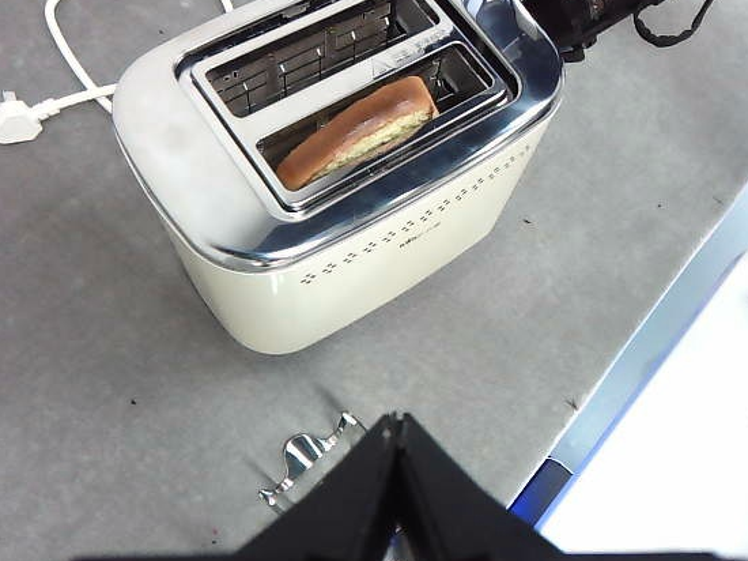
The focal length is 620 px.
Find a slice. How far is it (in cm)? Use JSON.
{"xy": [359, 128], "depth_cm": 31.2}
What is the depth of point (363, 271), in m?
0.39
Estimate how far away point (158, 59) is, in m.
0.33
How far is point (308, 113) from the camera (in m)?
0.34
